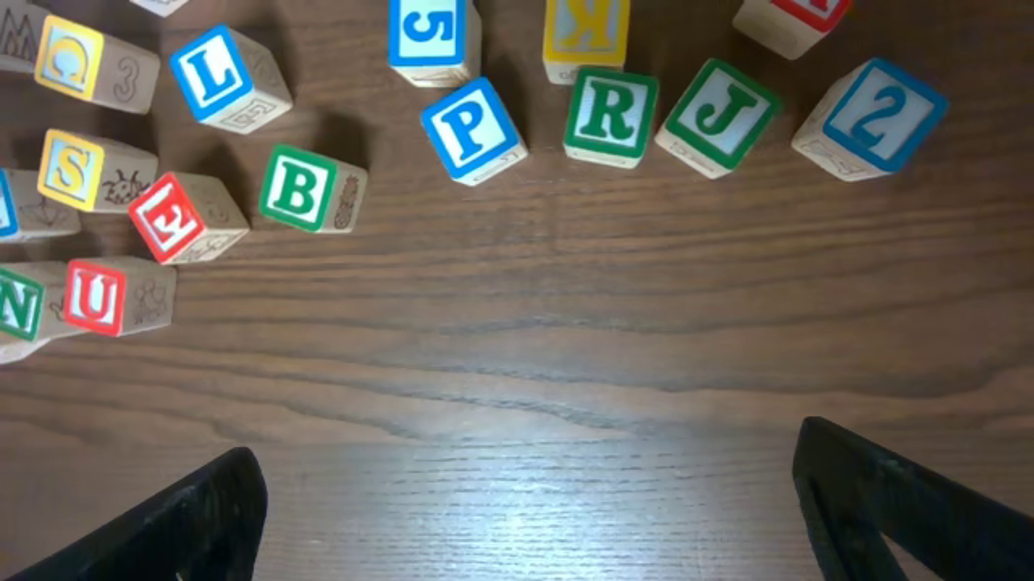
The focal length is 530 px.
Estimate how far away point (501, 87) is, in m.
0.225
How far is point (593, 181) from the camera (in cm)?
22.3
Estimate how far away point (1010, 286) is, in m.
0.202
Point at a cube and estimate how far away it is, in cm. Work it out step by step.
Location: (727, 110)
Endpoints: (683, 95), (752, 145)
Span in pixels = √((752 - 683)² + (145 - 95)²) = 85 px
True span ≈ 3.0 cm
Distance from the camera = focal length × true span / span in pixels = 530 × 3.0 / 85 = 18.7 cm
